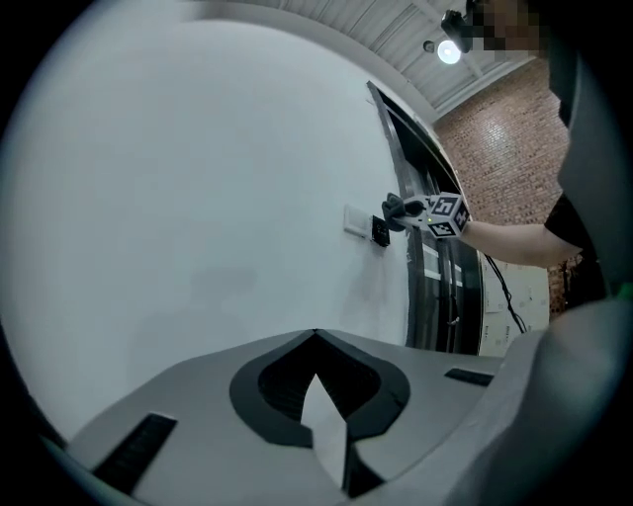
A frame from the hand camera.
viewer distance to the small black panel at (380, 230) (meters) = 0.45
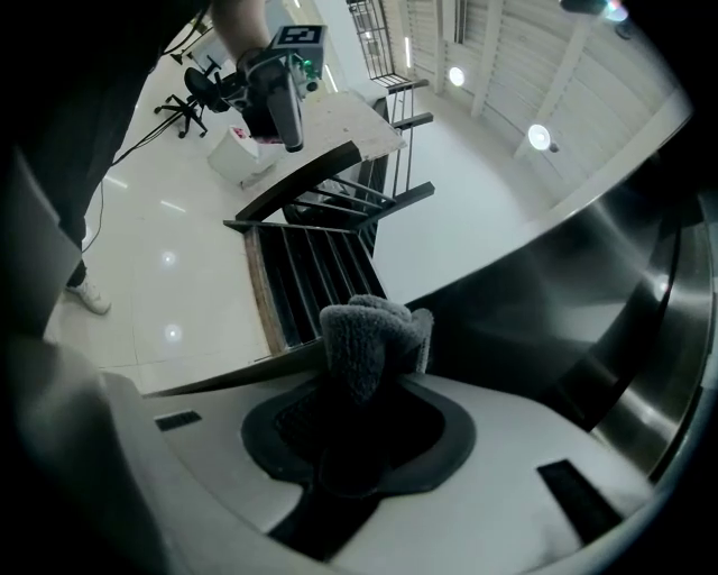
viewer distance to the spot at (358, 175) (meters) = 2.42
